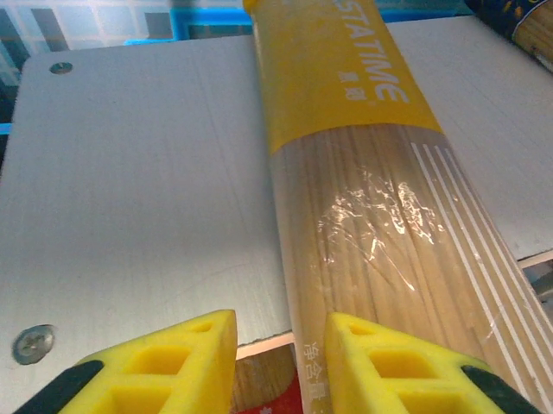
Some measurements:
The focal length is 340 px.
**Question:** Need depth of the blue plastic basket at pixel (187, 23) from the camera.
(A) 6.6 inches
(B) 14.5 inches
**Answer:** B

